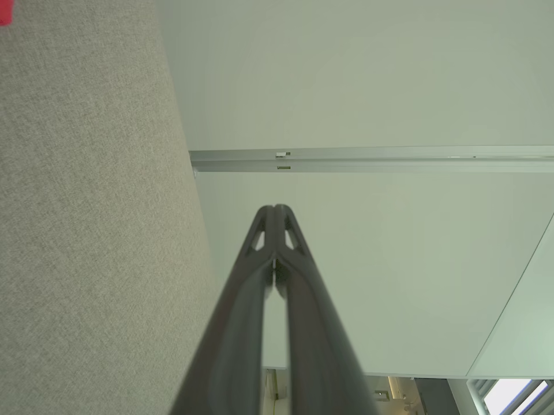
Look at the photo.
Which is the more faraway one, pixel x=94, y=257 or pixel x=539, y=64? pixel x=539, y=64
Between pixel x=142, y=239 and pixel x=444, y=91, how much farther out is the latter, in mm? 269 millimetres
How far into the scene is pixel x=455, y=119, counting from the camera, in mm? 555 millimetres
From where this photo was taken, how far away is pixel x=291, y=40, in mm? 506 millimetres
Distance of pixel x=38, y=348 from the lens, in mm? 154 millimetres
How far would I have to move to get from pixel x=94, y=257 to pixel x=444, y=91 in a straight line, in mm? 610 millimetres
